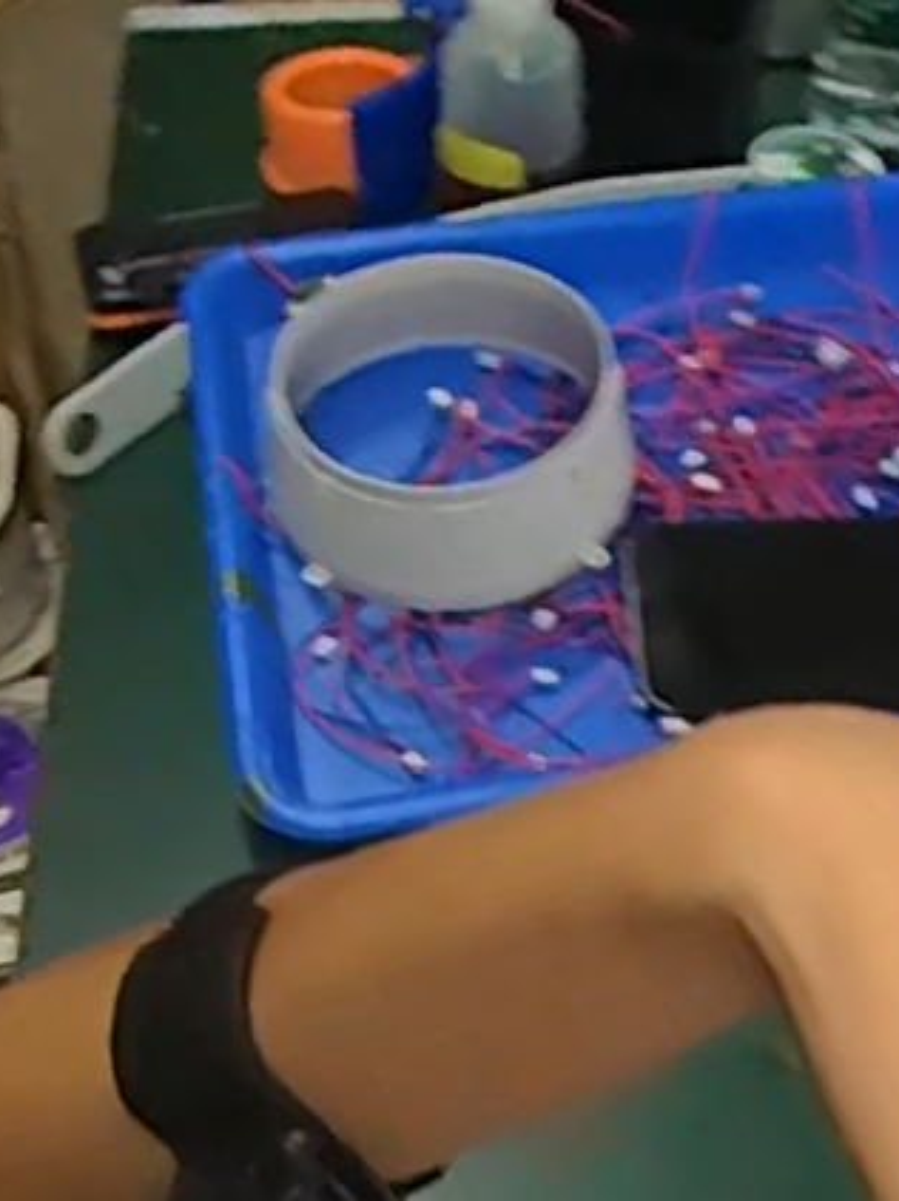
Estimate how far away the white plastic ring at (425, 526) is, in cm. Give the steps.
Opposite edges: (262, 435), (632, 435)
Actual span ≈ 12.7 cm
Span in pixels = 632 − 262 = 370 px
Focal length ≈ 1590 px
Distance from the camera = focal length × actual span ÷ span in pixels = 1590 × 12.7 ÷ 370 = 54.6 cm
